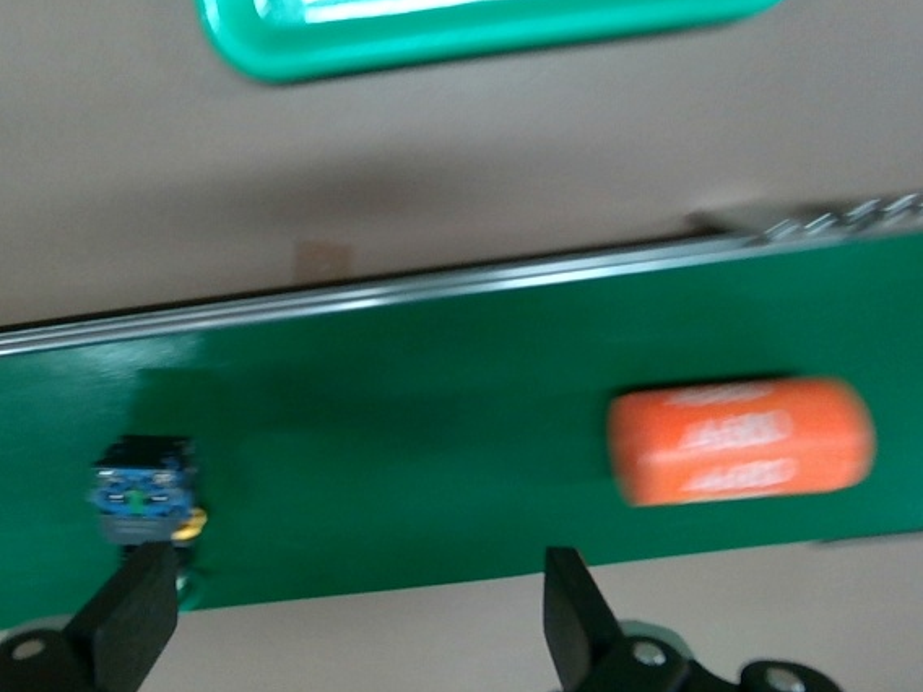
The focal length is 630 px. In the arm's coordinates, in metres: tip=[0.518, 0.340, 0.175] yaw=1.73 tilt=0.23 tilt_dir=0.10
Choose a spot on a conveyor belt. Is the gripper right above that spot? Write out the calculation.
Conveyor belt: at (421, 429)
Spot straight below the gripper: (382, 384)
Offset right in the picture ≈ 0.017 m
Offset up in the picture ≈ -0.022 m
Picture right, in the arm's axes = (cos(yaw), sin(yaw)) = (cos(1.73), sin(1.73)) = (-0.159, 0.987)
Picture up, in the arm's axes = (-sin(yaw), cos(yaw)) = (-0.987, -0.159)
Move = offset right · picture right + offset up · picture up = 0.017 · (-0.159, 0.987) + (-0.022) · (-0.987, -0.159) = (0.019, 0.020) m
Goal = tip + move = (0.518, 0.340) + (0.019, 0.020) = (0.537, 0.360) m
Length of the move = √(0.019² + 0.020²) = 0.028 m
Lined up (within 0.02 m)? 0.028 ≥ 0.02, so no
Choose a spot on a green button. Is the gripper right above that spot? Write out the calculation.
Green button: at (145, 493)
Spot straight below the gripper: (382, 384)
Offset right in the picture ≈ -0.102 m
Offset up in the picture ≈ -0.043 m
Picture right, in the arm's axes = (cos(yaw), sin(yaw)) = (cos(1.73), sin(1.73)) = (-0.159, 0.987)
Picture up, in the arm's axes = (-sin(yaw), cos(yaw)) = (-0.987, -0.159)
Move = offset right · picture right + offset up · picture up = -0.102 · (-0.159, 0.987) + (-0.043) · (-0.987, -0.159) = (0.059, -0.094) m
Goal = tip + move = (0.518, 0.340) + (0.059, -0.094) = (0.577, 0.246) m
Length of the move = √(0.059² + (-0.094)²) = 0.111 m
Lined up (within 0.02 m)? 0.111 ≥ 0.02, so no
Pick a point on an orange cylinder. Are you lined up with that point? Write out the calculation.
Orange cylinder: at (741, 442)
Spot straight below the gripper: (382, 384)
Offset right in the picture ≈ 0.145 m
Offset up in the picture ≈ -0.016 m
Picture right, in the arm's axes = (cos(yaw), sin(yaw)) = (cos(1.73), sin(1.73)) = (-0.159, 0.987)
Picture up, in the arm's axes = (-sin(yaw), cos(yaw)) = (-0.987, -0.159)
Move = offset right · picture right + offset up · picture up = 0.145 · (-0.159, 0.987) + (-0.016) · (-0.987, -0.159) = (-0.007, 0.146) m
Goal = tip + move = (0.518, 0.340) + (-0.007, 0.146) = (0.511, 0.486) m
Length of the move = √((-0.007)² + 0.146²) = 0.146 m
Lined up (within 0.02 m)? 0.146 ≥ 0.02, so no
